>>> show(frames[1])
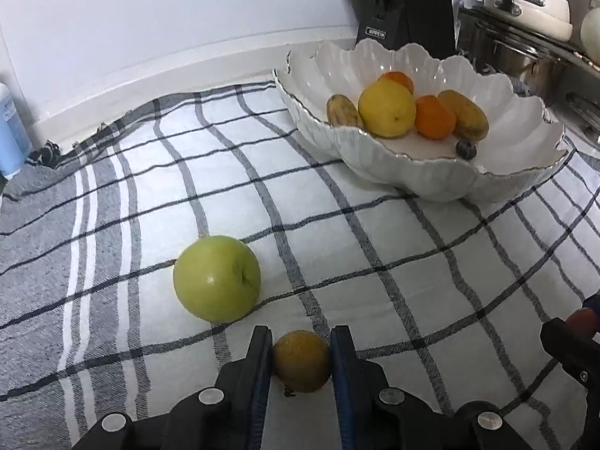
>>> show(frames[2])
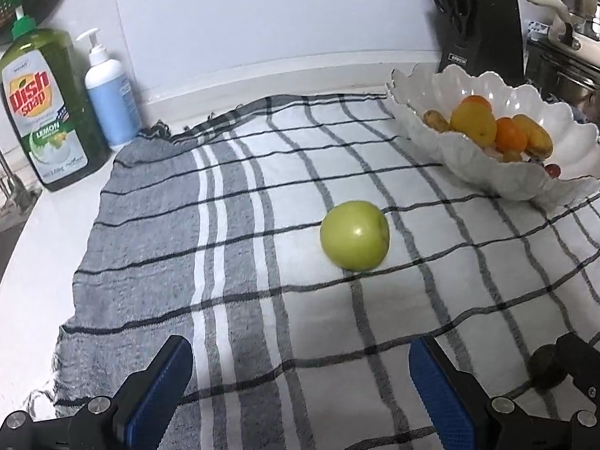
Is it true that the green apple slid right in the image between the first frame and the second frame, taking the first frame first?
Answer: yes
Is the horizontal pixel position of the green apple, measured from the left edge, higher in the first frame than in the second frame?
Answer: no
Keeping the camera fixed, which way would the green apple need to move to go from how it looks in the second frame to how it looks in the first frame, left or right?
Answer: left
